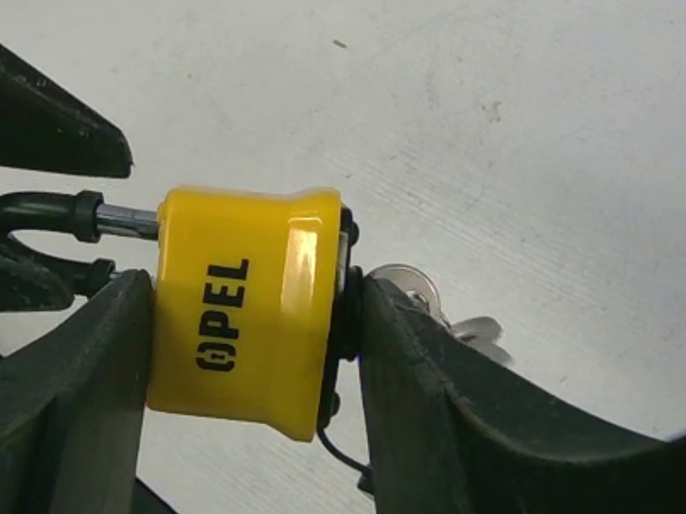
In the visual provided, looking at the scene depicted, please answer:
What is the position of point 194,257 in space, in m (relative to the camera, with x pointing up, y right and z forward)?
(0.000, -0.028, 0.136)

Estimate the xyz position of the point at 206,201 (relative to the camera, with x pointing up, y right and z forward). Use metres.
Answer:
(0.010, -0.026, 0.138)

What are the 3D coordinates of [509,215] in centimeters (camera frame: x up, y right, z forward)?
(2.8, 10.8, 49.8)

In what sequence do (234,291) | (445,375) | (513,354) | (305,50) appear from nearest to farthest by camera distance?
(445,375) → (234,291) → (513,354) → (305,50)

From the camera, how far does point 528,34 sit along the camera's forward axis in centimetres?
51.5

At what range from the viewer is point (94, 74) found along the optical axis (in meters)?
0.601

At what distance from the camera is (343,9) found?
1.818ft

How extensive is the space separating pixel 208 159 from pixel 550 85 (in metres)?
0.252

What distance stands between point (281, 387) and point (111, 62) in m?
0.529

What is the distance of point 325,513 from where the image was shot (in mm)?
494

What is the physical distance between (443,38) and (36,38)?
36.0 cm

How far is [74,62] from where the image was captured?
0.609 meters

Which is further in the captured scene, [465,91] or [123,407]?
[465,91]

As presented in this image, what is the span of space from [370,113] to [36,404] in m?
0.475

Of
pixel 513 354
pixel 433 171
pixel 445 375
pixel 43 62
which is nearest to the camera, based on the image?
pixel 445 375

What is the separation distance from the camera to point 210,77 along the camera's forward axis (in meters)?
0.572

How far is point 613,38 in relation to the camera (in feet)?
1.646

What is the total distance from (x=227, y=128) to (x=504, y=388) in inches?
19.48

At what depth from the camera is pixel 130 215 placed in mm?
147

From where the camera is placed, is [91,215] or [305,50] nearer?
[91,215]

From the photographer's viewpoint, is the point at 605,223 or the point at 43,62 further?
the point at 43,62

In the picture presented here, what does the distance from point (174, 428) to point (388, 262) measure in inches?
7.58

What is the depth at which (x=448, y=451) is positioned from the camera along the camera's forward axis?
0.259 ft
